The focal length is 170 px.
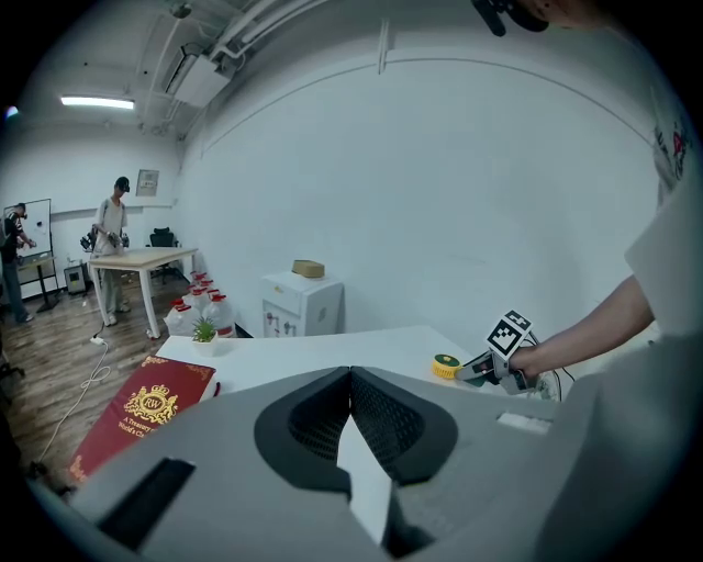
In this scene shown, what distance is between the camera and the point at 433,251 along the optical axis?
652mm

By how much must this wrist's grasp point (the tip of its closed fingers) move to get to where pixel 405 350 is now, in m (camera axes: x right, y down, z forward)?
(0.159, 0.157, 0.373)

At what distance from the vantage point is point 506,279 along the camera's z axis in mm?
536

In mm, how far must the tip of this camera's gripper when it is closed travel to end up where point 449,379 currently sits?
386

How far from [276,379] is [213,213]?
2.03 metres

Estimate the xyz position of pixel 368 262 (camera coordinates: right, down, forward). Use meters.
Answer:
(0.078, -0.098, 0.786)

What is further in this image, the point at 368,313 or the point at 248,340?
the point at 368,313

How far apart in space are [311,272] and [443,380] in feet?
2.04

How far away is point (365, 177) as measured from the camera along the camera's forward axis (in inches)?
28.15

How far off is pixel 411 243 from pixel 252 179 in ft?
4.25

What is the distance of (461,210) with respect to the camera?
0.57 m

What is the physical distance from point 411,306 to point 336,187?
2.310 ft

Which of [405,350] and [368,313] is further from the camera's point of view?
[368,313]

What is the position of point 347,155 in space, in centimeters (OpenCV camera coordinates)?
(-2.4, -65.9, 72.8)

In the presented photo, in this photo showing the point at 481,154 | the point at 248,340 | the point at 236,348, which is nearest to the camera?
the point at 236,348

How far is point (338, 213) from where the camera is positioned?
2.650 ft

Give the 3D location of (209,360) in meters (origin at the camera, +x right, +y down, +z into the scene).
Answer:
(-0.329, 0.178, 0.292)

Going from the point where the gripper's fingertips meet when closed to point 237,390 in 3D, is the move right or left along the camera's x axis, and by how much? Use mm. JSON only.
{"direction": "left", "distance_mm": 230}

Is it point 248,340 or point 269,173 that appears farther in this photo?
point 269,173

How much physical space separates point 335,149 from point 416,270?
76.3 centimetres

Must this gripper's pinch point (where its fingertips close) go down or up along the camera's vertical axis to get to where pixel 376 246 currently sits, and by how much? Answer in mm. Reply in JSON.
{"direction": "up", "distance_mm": 225}

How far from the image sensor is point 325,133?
29.64 inches

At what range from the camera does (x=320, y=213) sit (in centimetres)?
85.5

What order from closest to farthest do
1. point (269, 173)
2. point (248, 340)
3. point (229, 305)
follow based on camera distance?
point (248, 340) → point (269, 173) → point (229, 305)

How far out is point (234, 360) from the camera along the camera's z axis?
12.60 inches

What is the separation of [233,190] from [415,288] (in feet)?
5.57

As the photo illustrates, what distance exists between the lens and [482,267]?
1.881 feet
